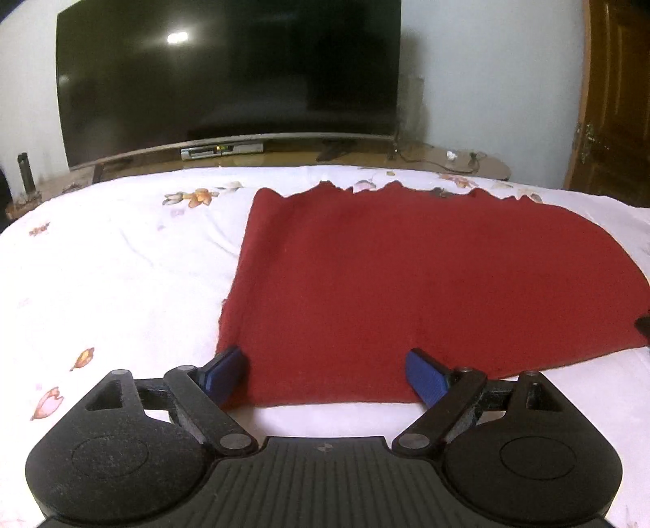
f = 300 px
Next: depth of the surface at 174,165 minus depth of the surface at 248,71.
The surface at 174,165 is farther by 136 millimetres.
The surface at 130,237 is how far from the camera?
The depth is 261 millimetres.
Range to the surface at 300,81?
Maybe 724 millimetres.
